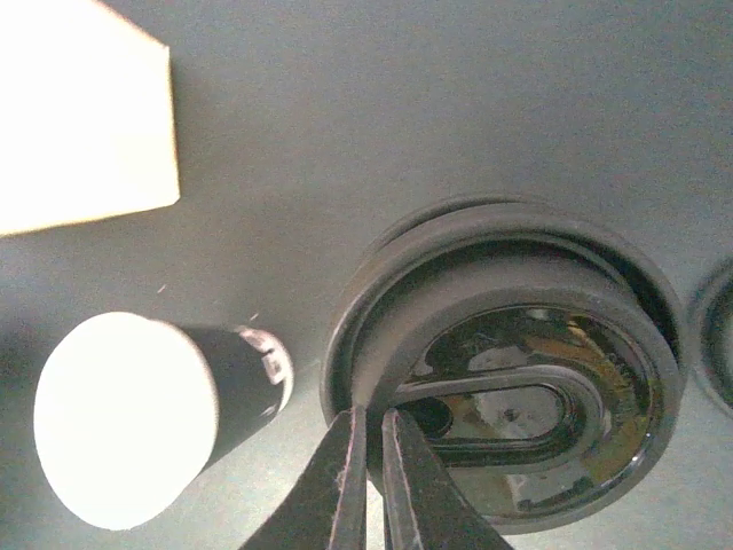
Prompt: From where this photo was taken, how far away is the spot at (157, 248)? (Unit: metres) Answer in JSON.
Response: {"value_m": 0.323}

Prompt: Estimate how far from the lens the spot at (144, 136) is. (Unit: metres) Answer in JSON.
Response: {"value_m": 0.291}

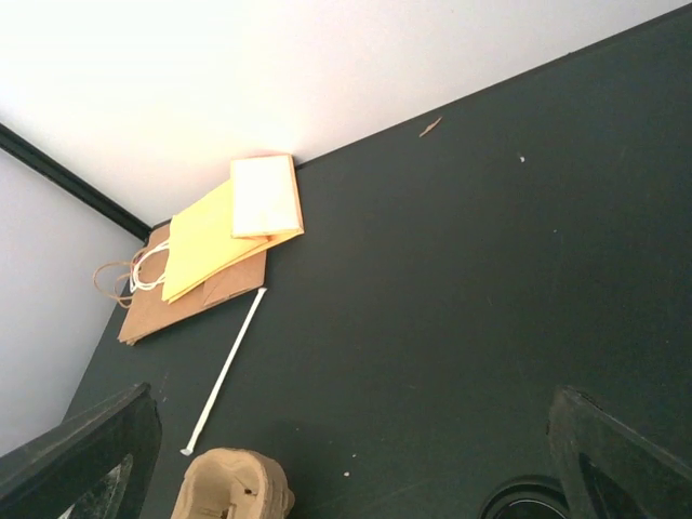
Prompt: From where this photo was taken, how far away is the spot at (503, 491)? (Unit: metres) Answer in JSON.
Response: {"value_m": 0.312}

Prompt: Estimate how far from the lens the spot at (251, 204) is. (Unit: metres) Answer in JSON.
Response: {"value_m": 0.670}

